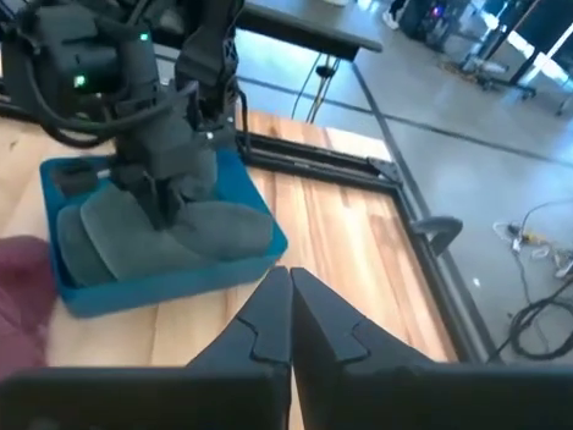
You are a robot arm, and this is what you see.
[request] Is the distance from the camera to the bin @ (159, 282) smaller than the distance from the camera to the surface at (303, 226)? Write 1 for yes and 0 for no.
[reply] 1
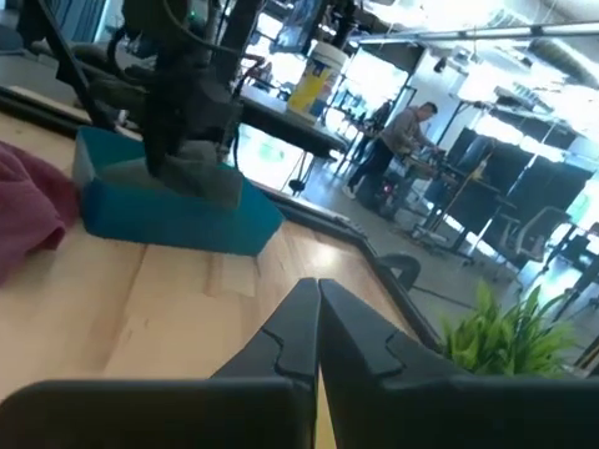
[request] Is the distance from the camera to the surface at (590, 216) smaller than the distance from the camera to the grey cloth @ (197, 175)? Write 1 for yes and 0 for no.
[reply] 0
